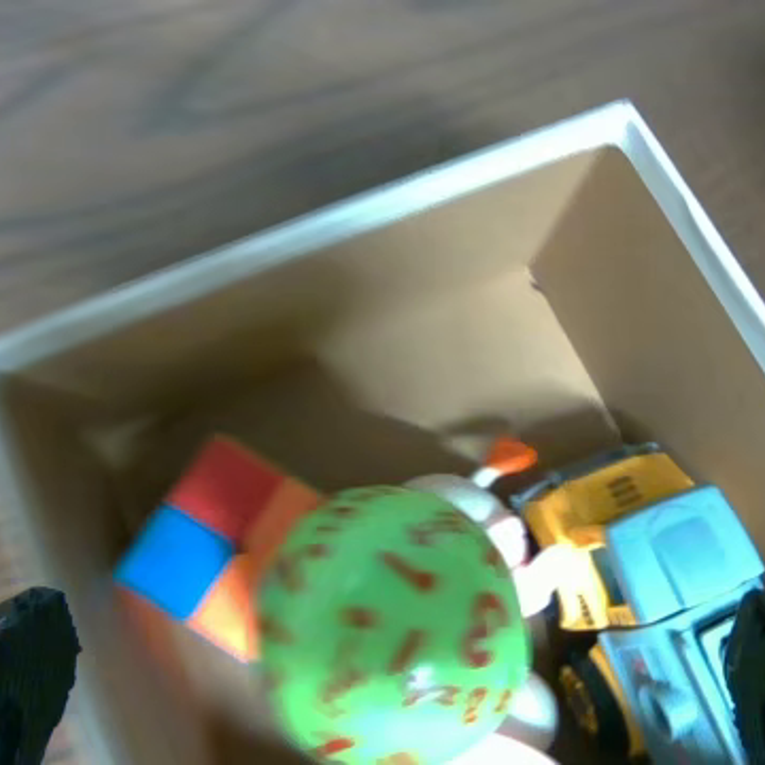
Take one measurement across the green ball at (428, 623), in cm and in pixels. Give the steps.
True size ~ 5.7 cm
Edge pixels: (261, 632), (522, 618)
Size in pixels = sqrt((522 - 261)**2 + (632 - 618)**2) = 261 px
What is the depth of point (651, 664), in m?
0.184
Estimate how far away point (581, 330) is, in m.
0.261
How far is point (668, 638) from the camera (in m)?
0.181
